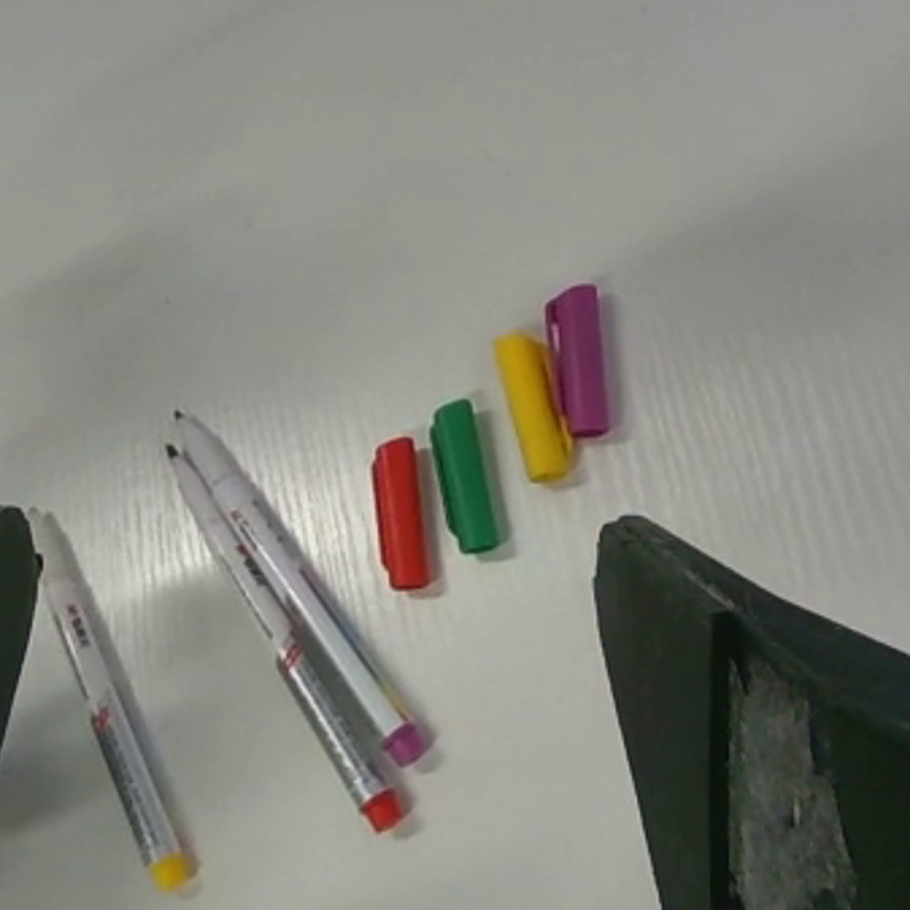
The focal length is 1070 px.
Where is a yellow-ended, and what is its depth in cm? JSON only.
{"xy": [112, 700], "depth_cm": 32.2}
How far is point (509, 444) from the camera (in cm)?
29.7
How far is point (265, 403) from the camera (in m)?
0.333
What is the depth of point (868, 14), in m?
0.289
